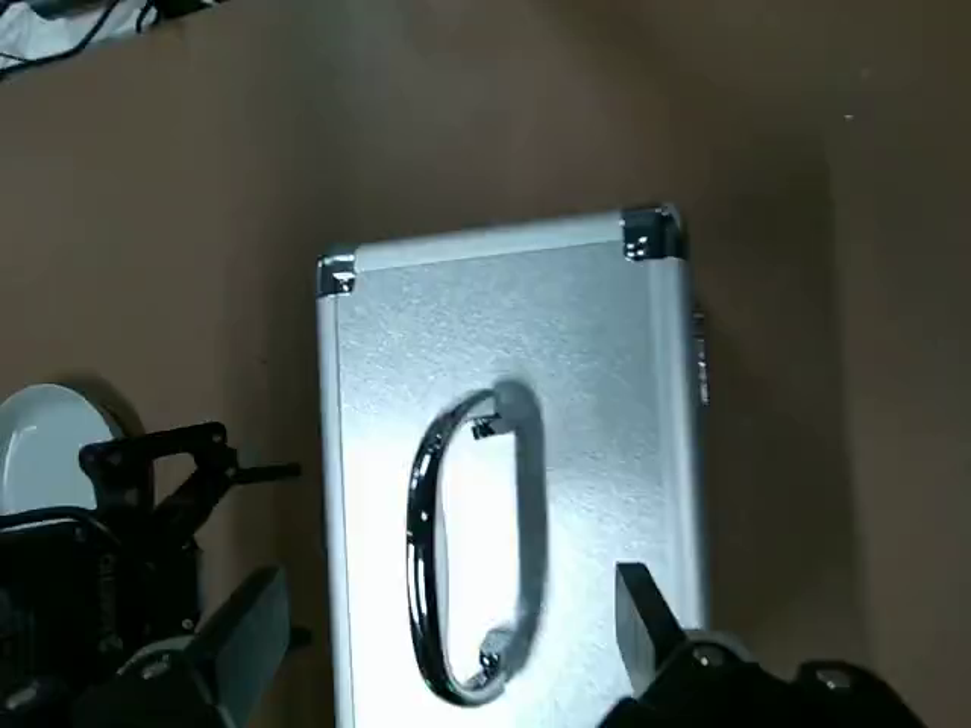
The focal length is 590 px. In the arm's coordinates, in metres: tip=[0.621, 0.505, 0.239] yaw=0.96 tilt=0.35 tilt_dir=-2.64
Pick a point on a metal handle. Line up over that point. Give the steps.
Metal handle: at (487, 683)
Where the gripper would land: (525, 514)
Offset right in the image ≈ -0.012 m
Offset up in the image ≈ -0.060 m
Image right, in the arm's axes = (cos(yaw), sin(yaw)) = (cos(0.96), sin(0.96)) = (0.574, 0.819)
Image up, in the arm's axes = (-sin(yaw), cos(yaw)) = (-0.819, 0.574)
Move = offset right · image right + offset up · image up = -0.012 · (0.574, 0.819) + (-0.060) · (-0.819, 0.574) = (0.042, -0.044) m
New position = tip + move = (0.621, 0.505) + (0.042, -0.044) = (0.663, 0.461) m
Length of the move = √(0.042² + (-0.044)²) = 0.061 m
Lined up before the move (within 0.02 m)? 0.061 ≥ 0.02, so no
